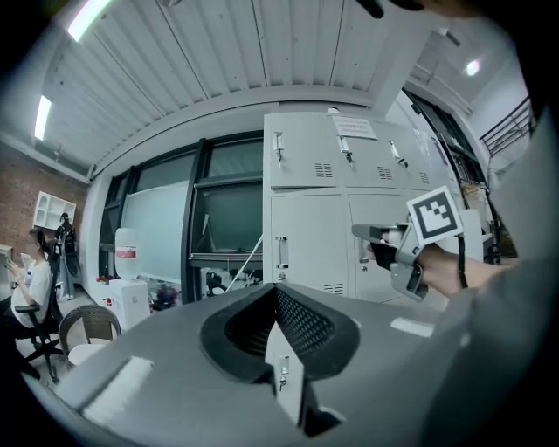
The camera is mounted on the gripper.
[request] distance camera the lockers at (310, 235)
[reply] 0.442 m
[request] Depth-wise, the spot at (228, 213) or the spot at (300, 193): which comes first?
[reply] the spot at (300, 193)
[request] Answer this for the image: the spot at (381, 236) closer to the camera than the spot at (369, 156)? (Y/N)
[reply] Y
